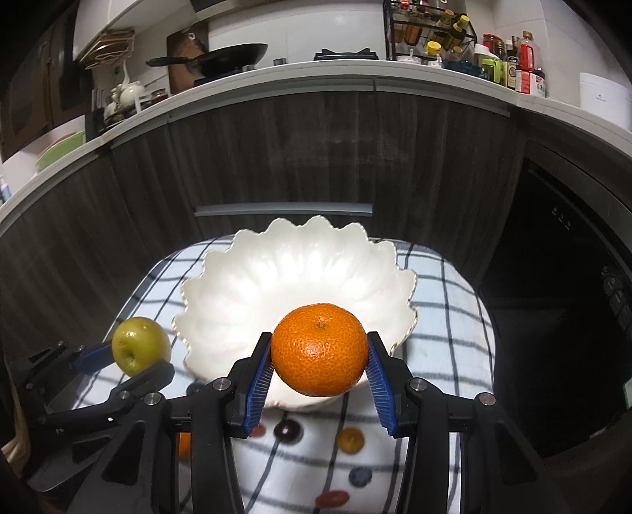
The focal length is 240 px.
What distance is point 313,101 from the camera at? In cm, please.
47.0
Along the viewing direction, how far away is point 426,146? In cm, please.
49.6
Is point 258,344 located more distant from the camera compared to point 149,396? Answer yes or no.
Yes.
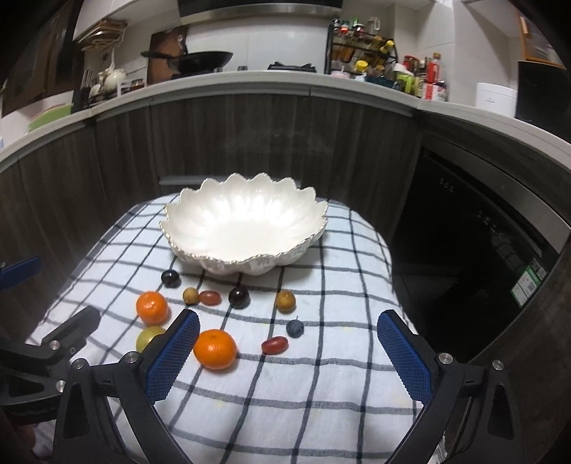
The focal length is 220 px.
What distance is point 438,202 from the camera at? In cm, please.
52.5
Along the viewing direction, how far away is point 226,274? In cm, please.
29.2
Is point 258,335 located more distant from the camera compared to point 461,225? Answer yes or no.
No.
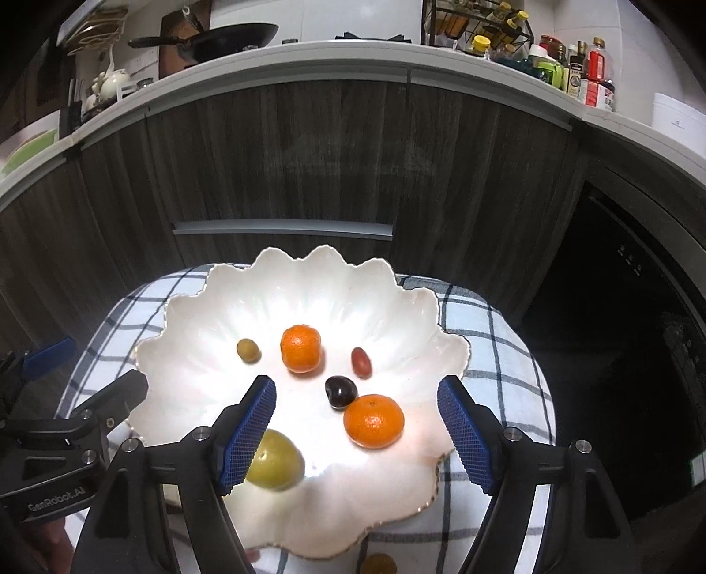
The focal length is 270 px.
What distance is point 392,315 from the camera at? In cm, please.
26.6
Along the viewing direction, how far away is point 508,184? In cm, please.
46.2
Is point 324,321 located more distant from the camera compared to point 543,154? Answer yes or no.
No.
